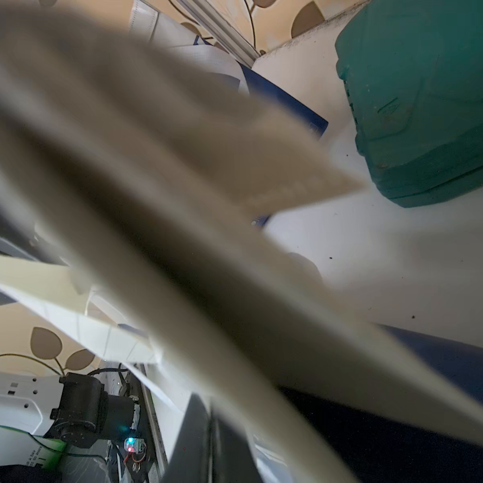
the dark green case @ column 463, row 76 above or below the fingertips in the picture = above
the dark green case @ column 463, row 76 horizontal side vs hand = right
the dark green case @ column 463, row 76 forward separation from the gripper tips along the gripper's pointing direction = 0.157 metres
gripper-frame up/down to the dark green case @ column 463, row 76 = 0.097 metres up
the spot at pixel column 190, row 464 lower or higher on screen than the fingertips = lower
